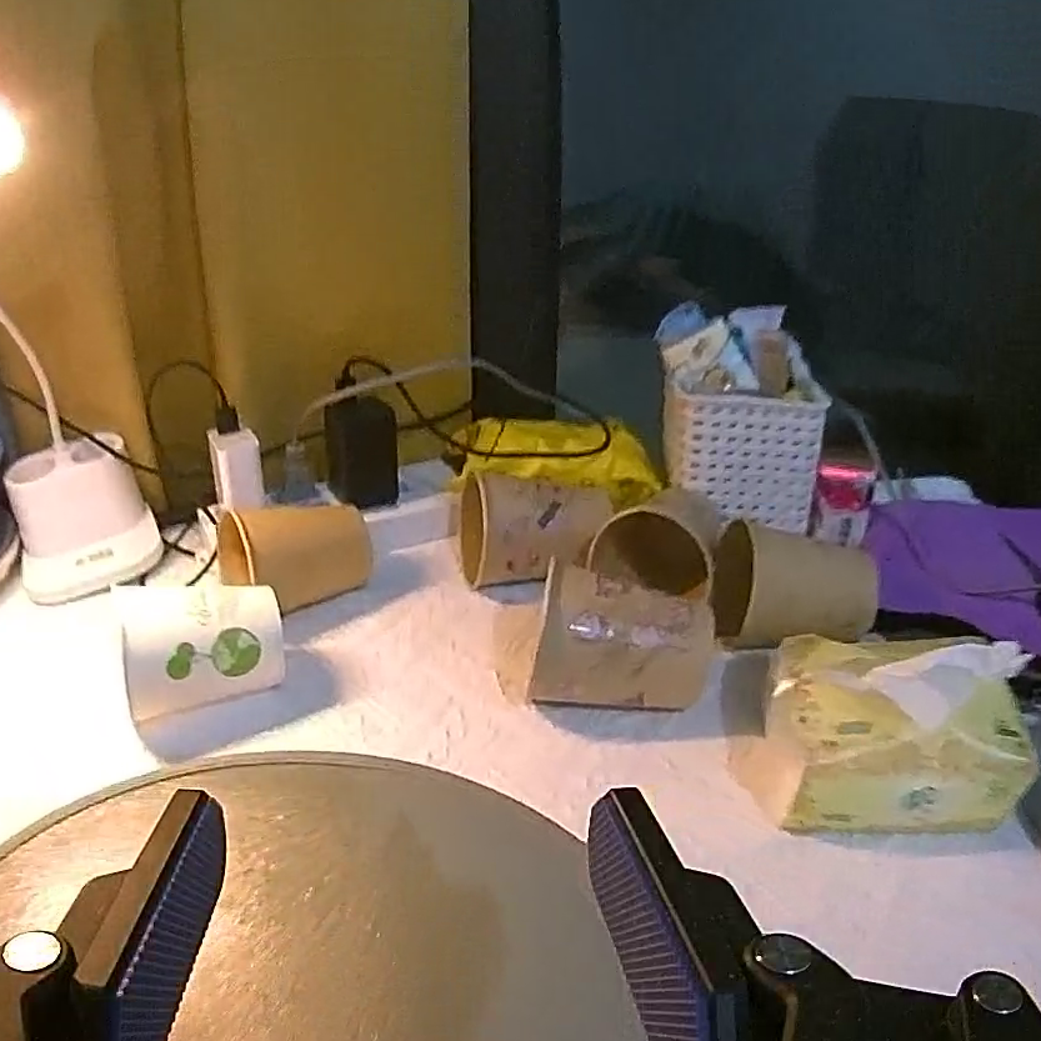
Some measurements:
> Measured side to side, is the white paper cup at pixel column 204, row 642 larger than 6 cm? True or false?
True.
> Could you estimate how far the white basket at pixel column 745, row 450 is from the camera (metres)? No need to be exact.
That's 0.44 m.
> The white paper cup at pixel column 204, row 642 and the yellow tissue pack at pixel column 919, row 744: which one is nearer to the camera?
That would be the yellow tissue pack.
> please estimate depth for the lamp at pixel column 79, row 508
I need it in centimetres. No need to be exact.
Estimated at 50 cm.
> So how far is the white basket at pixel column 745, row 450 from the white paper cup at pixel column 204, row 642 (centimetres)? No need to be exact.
It comes to 34 cm.
